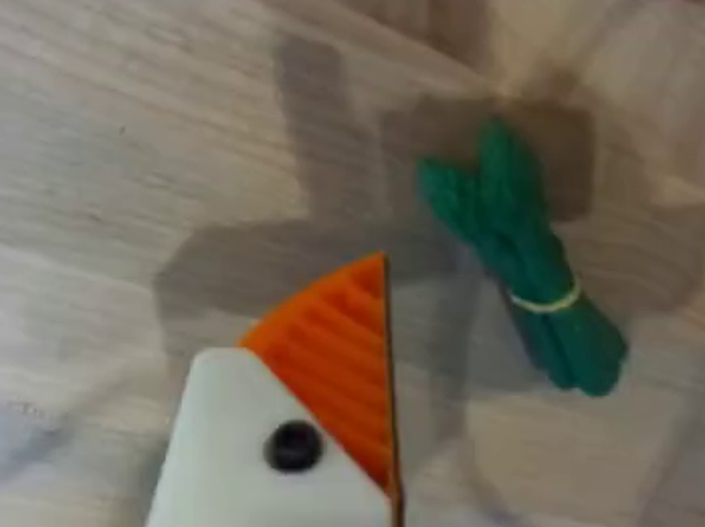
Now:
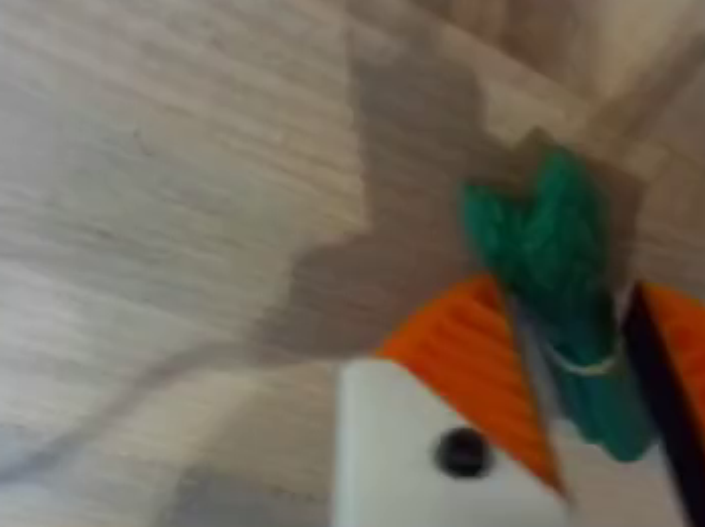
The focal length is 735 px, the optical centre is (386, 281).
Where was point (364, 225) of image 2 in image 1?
[323, 201]
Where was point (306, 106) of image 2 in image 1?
[266, 99]
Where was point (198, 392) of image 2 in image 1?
[185, 364]
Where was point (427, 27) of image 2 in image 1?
[364, 28]
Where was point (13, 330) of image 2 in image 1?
[17, 311]
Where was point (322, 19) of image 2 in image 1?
[275, 24]
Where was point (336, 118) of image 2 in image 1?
[292, 108]
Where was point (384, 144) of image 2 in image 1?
[335, 130]
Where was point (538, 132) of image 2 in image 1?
[466, 114]
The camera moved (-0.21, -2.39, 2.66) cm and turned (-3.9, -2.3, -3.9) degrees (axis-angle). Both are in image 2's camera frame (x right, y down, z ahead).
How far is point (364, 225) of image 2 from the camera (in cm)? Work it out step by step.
In image 1: (323, 201)
Lens distortion: small
With the camera's turn undone = (323, 201) rotated by (3.9, 2.3, 3.9) degrees = (359, 147)
Parallax in y = 147 - 225 = -78 px
Pixels from centre = 147 - 281 = -134 px
Depth = (focal length · move down - pixels from centre · move ahead) / parallax = (735 · (-2.39) - (-134) · 2.66) / (-78) = (-1756.65 - (-356.44)) / (-78) = -1400.21 / (-78) = 18.0 cm
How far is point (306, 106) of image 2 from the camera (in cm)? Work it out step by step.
In image 1: (266, 99)
Lens distortion: small
With the camera's turn undone = (266, 99) rotated by (3.9, 2.3, 3.9) degrees = (309, 39)
Parallax in y = 39 - 106 = -67 px
Pixels from centre = 39 - 281 = -242 px
Depth = (focal length · move down - pixels from centre · move ahead) / parallax = (735 · (-2.39) - (-242) · 2.66) / (-67) = (-1756.65 - (-643.72)) / (-67) = -1112.93 / (-67) = 16.6 cm
